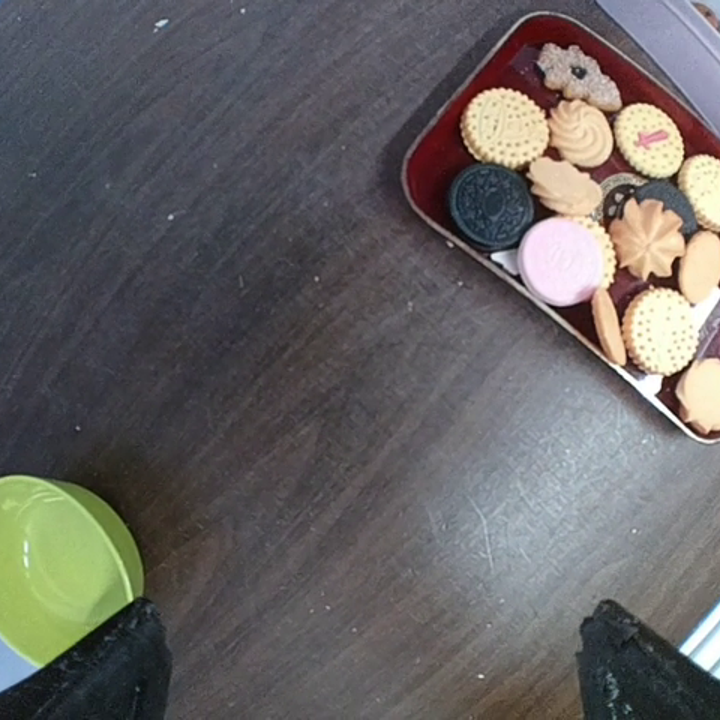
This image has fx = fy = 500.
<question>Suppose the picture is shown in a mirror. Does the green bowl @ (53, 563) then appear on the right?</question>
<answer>yes</answer>
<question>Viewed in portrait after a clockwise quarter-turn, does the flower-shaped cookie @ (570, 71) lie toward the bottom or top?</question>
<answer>bottom</answer>
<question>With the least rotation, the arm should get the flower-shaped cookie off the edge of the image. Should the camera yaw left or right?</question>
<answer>left</answer>
